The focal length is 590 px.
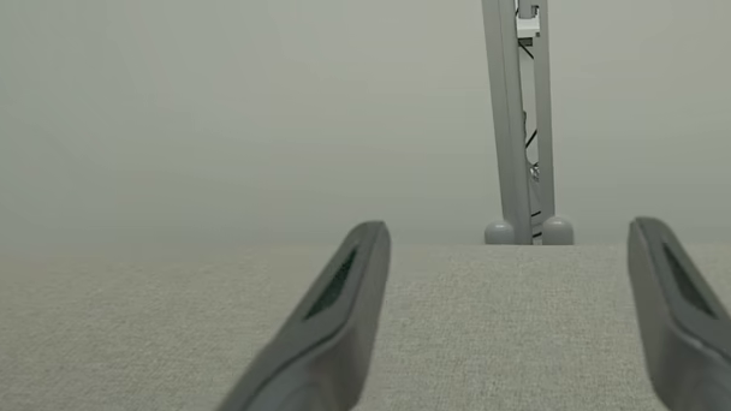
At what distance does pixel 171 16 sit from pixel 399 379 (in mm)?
606

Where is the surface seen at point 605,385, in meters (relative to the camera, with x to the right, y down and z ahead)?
(0.120, 0.092, 0.283)

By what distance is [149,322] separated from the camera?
1.419ft

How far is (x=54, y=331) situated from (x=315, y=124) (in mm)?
397

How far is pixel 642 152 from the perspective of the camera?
654 mm

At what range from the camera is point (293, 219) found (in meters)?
0.84

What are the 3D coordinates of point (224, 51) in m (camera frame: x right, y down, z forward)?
(-0.169, -0.190, 0.765)

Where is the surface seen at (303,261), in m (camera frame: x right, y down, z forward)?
(-0.046, 0.042, 0.479)

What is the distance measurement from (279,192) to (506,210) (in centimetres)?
30.5

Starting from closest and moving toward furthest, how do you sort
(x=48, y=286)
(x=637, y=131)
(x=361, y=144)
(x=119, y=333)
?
1. (x=119, y=333)
2. (x=48, y=286)
3. (x=637, y=131)
4. (x=361, y=144)

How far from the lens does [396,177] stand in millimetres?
768

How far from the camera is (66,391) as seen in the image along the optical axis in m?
0.38

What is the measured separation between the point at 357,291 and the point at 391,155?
66.7 cm

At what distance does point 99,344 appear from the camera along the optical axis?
42.0 cm

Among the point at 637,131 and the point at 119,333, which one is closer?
the point at 119,333

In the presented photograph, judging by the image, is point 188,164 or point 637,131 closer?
point 637,131

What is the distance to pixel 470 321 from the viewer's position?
0.35 meters

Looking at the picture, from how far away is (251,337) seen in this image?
1.262ft

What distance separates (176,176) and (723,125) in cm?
71.0

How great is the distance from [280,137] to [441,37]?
0.25m

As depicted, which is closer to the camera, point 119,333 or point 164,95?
point 119,333

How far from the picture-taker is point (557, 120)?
0.68 m

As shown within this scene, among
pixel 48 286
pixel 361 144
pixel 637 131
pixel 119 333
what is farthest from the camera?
pixel 361 144
